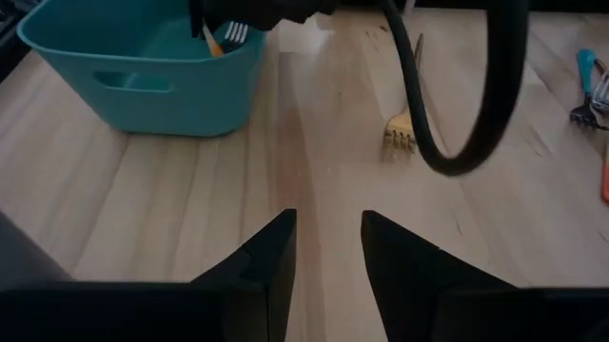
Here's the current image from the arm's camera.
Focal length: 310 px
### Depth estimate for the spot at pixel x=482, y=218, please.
about 216 millimetres

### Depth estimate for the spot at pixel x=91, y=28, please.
about 242 millimetres

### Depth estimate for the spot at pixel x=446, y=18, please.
about 399 millimetres

